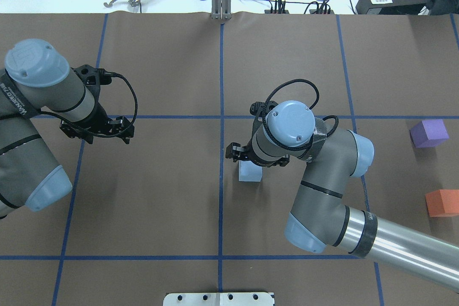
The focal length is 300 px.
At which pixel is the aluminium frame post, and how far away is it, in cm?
(221, 9), 99.1 cm
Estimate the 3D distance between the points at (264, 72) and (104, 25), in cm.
56.9
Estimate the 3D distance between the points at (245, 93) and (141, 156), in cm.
36.7
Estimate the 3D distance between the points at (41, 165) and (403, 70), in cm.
104.4
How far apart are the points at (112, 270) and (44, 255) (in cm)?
18.1
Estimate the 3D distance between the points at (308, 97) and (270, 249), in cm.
47.5
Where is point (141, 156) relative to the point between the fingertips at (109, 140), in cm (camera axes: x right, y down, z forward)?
4.7, 4.2, 11.0
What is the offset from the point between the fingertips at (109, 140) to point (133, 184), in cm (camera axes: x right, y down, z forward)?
3.4, 12.0, 8.0
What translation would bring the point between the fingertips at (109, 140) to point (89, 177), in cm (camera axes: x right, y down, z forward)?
-8.9, 10.2, 8.4
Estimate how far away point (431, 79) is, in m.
0.950
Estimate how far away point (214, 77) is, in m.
0.948
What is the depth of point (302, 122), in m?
0.478
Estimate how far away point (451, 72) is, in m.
0.969
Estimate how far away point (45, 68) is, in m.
0.440
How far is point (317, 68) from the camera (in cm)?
97.0
